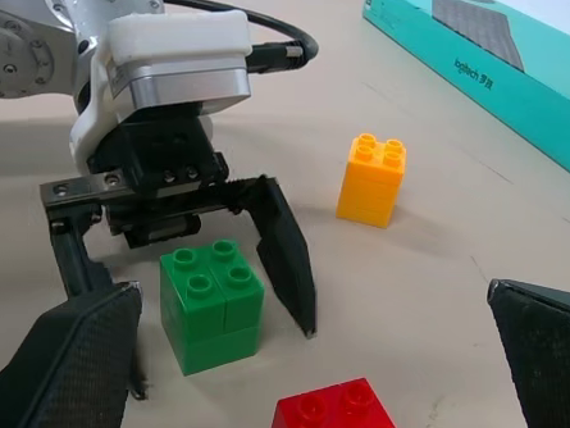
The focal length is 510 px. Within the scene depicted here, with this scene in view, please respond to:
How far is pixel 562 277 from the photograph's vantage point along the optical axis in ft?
0.896

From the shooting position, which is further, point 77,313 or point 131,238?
point 131,238

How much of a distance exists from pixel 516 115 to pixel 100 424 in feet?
1.395

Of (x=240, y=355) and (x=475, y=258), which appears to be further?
(x=475, y=258)

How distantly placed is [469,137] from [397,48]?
198 mm

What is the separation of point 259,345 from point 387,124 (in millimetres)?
249

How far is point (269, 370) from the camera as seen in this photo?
0.192m

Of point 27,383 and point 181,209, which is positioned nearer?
point 27,383

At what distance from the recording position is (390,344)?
0.211m

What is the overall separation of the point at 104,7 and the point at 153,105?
0.092 m

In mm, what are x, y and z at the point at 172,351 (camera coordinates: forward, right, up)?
(193, -44, -54)

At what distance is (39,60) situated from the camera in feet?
0.729

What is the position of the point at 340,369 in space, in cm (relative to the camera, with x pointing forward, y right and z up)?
(19.7, 2.2, -6.1)

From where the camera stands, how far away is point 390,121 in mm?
408

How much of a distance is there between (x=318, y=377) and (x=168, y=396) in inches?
2.24

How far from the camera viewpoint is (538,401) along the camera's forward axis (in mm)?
83

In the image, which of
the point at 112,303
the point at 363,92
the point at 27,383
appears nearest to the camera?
the point at 27,383

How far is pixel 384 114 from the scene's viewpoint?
1.364ft

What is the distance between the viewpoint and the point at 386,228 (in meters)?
0.283

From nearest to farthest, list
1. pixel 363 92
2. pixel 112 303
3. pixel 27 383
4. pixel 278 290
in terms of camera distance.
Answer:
pixel 27 383 → pixel 112 303 → pixel 278 290 → pixel 363 92

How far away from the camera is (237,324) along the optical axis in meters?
0.185

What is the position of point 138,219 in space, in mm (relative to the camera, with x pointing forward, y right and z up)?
(217, -63, -3)

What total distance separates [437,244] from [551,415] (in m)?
0.204
